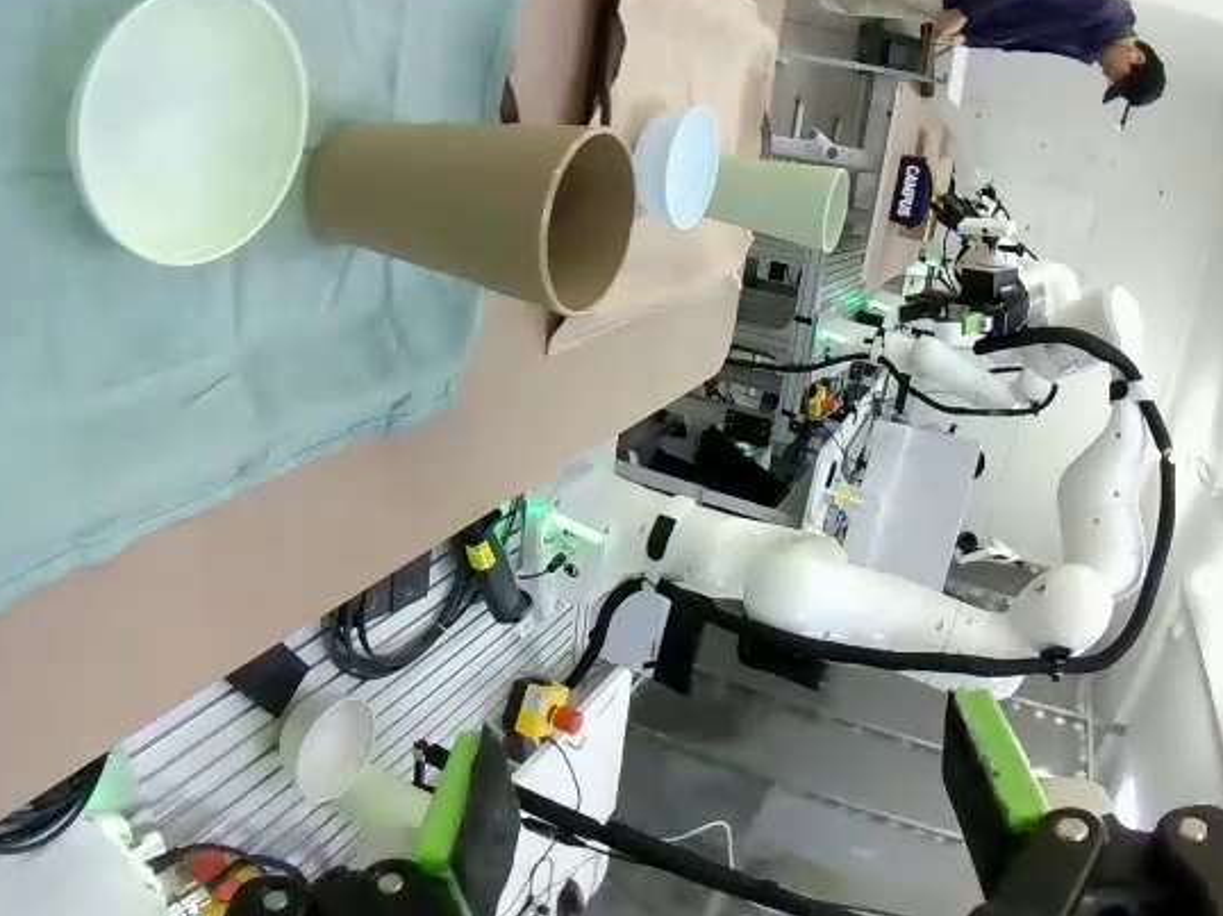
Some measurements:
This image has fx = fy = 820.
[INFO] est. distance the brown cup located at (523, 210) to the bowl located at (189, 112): 0.164 meters.
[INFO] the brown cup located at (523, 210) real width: 0.071 meters.
